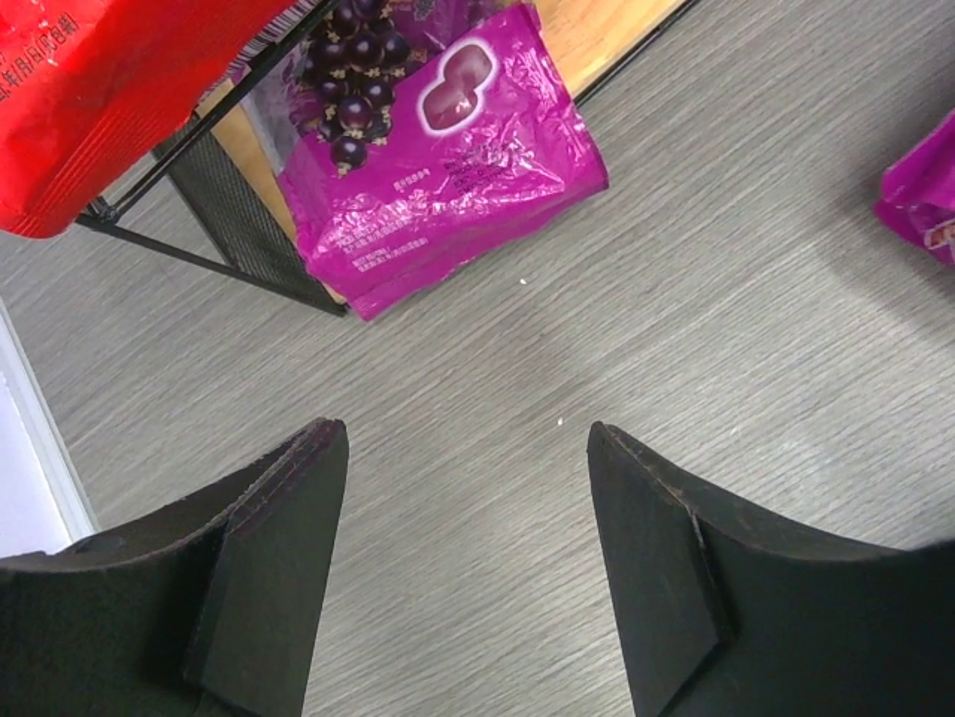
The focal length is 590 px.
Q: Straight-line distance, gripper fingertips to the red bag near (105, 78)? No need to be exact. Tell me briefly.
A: Estimated at 11 centimetres.
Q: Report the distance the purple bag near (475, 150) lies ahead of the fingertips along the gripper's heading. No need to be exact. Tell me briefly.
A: Looks like 13 centimetres.
